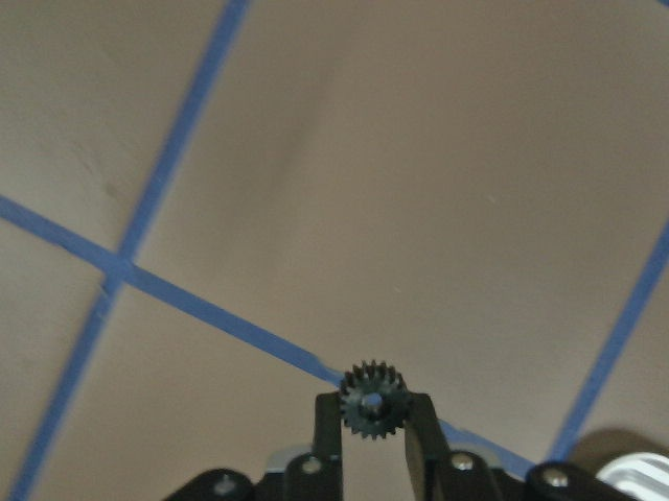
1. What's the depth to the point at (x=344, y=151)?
roughly 23.6 centimeters
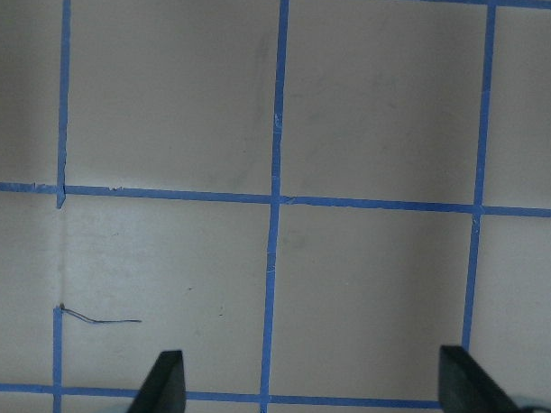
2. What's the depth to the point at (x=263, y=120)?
roughly 48.1 centimeters
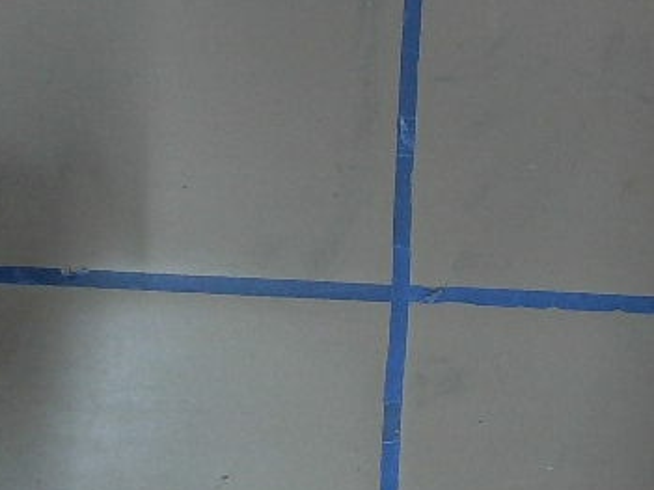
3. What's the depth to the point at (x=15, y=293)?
roughly 49.8 centimeters
